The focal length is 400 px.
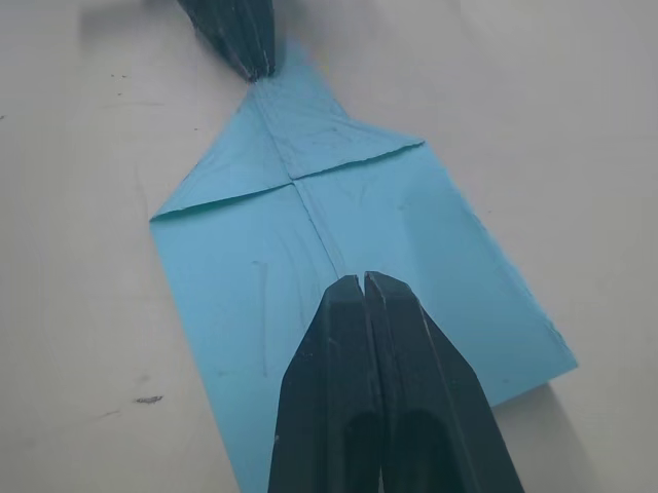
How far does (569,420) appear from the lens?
106 millimetres

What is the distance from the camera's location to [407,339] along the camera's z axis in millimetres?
68

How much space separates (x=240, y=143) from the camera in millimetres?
135

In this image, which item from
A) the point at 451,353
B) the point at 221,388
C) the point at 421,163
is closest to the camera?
the point at 451,353

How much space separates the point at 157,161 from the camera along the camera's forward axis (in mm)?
139

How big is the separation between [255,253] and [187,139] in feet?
0.197

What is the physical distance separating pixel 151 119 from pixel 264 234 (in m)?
0.074

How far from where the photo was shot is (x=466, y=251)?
0.376 ft

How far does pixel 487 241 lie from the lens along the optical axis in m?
0.118

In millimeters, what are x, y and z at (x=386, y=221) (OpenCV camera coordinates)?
(17, -6, 119)

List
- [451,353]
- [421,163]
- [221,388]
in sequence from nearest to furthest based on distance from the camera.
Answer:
[451,353], [221,388], [421,163]

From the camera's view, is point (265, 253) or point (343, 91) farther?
point (343, 91)

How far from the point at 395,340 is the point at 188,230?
2.94 inches

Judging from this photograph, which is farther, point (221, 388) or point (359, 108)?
point (359, 108)

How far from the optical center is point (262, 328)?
0.331 feet

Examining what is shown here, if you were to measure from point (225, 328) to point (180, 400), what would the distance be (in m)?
0.023

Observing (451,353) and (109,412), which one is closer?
(451,353)

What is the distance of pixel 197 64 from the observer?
0.538ft

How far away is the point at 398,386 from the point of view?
2.39 inches

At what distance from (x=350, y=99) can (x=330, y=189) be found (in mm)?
52

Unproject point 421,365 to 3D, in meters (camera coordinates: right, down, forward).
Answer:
(0.015, 0.019, 0.064)

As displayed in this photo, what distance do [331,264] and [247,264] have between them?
0.076ft

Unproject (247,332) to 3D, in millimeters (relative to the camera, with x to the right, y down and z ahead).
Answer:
(-21, 22, 100)
